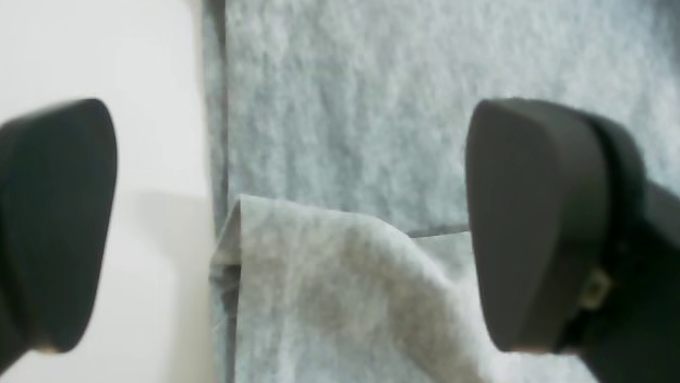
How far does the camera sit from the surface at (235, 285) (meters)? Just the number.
0.227
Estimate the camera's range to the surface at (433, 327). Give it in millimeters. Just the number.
235
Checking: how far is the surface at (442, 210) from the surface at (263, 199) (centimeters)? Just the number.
7.0
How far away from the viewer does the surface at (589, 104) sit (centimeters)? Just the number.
23.7
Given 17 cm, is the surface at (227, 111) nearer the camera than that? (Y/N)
N.
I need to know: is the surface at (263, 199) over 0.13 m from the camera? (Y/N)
Y.
